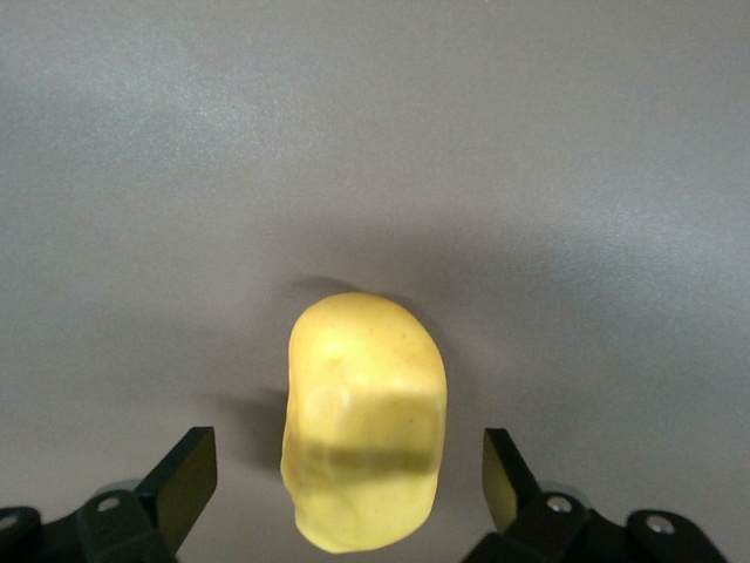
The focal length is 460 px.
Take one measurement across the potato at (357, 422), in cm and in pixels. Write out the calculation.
Physical size ≈ 5.0 cm
Endpoints: (288, 418), (443, 429)
Size in the image = √((443 − 288)² + (429 − 418)²) = 155 px
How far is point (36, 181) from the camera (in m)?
0.170
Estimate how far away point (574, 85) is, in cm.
16.3
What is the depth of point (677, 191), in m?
0.170
